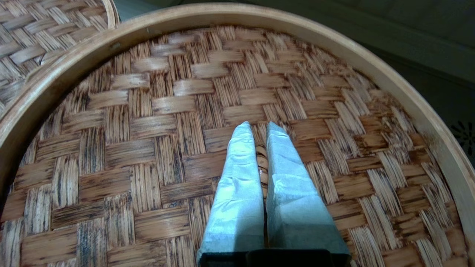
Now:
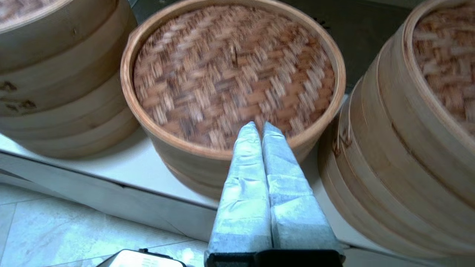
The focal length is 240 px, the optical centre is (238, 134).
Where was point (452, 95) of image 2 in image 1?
out of view
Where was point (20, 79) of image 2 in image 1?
out of view
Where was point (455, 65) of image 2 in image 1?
out of view
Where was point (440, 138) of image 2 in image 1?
out of view
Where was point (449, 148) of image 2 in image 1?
out of view
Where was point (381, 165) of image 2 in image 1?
out of view
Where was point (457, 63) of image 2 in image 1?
out of view
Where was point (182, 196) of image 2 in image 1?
out of view
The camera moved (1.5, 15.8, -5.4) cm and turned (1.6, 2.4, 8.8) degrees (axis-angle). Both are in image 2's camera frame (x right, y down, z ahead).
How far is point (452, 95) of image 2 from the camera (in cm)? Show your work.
Same point in image 1: out of view, so can't triangulate
Depth by eye: about 20.2 cm
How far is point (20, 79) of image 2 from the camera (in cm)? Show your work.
Same point in image 1: out of view, so can't triangulate
Depth by eye: about 25.2 cm
